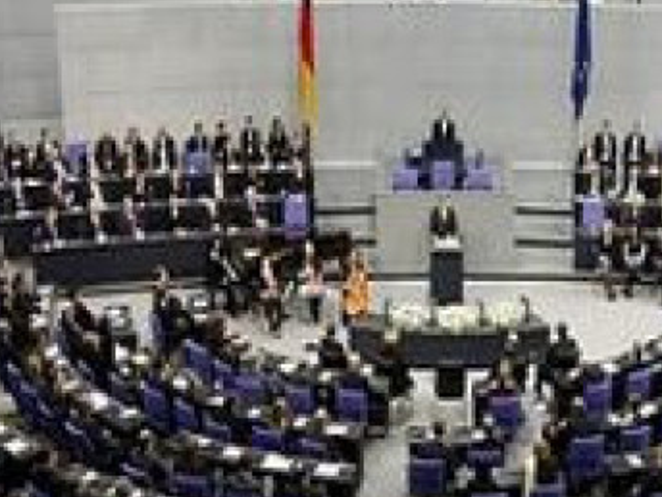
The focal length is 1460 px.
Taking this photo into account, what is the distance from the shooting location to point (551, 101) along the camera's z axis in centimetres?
2905

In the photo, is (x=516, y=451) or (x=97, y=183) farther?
(x=97, y=183)

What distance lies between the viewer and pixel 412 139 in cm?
2968

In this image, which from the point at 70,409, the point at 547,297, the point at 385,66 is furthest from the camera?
the point at 385,66

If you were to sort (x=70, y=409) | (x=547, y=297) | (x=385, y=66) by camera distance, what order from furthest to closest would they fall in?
(x=385, y=66) → (x=547, y=297) → (x=70, y=409)

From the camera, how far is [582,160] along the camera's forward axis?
27625 millimetres

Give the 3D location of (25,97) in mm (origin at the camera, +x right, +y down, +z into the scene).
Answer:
(-6500, -3238, 31582)

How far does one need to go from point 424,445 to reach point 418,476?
0.38 meters

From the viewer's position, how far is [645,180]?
25.9 metres

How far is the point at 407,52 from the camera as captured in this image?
2929cm

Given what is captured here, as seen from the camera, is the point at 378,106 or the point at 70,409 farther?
the point at 378,106

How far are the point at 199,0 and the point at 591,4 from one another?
26.5 ft

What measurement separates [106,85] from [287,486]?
14324 mm

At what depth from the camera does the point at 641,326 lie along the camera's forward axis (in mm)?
23490

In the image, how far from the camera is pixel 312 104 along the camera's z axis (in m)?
26.7

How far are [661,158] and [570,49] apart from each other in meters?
3.48

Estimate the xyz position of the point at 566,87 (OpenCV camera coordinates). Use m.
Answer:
(4.71, -3.21, 28.88)

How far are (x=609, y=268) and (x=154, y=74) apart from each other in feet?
33.1

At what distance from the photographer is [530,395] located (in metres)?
20.7

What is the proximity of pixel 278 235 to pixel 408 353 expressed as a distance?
4728 millimetres

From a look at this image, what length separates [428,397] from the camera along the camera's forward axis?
20971 millimetres

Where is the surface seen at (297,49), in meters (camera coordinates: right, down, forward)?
(-0.67, -4.01, 29.38)

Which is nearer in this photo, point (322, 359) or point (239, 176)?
point (322, 359)
